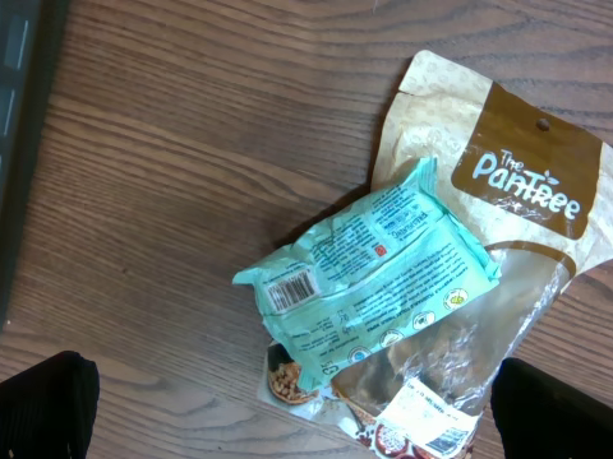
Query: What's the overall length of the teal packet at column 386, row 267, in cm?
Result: ~11.4cm
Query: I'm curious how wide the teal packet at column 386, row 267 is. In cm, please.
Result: ~7.3cm
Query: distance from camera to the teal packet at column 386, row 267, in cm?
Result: ~21.4cm
